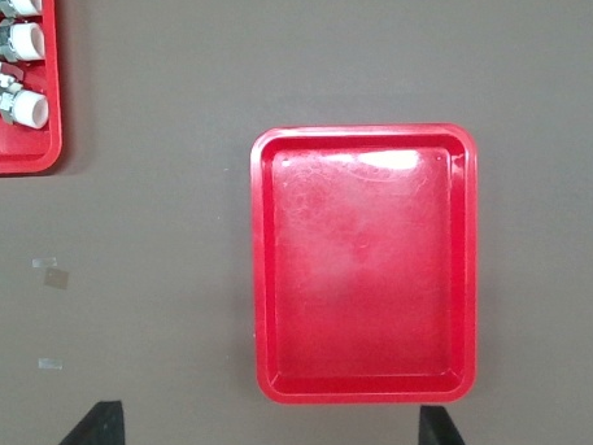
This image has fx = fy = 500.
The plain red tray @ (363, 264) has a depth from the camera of 622 mm.
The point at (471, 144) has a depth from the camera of 580 mm.
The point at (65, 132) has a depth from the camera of 633 mm.
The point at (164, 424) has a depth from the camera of 646 mm.
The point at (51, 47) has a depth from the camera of 601 mm.
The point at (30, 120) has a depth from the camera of 595 mm.
